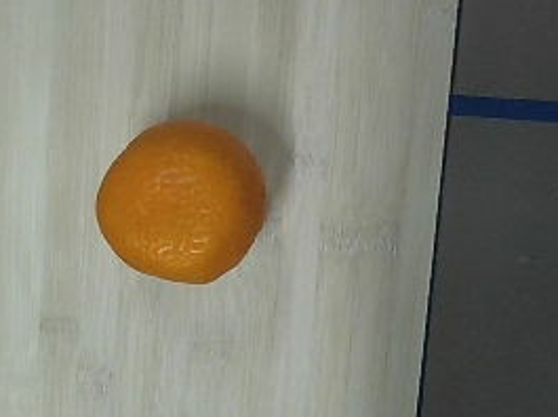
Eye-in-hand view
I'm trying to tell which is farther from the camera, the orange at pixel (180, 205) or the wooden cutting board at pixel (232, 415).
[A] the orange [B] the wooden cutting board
[B] the wooden cutting board
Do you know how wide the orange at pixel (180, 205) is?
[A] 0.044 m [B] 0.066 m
[B] 0.066 m
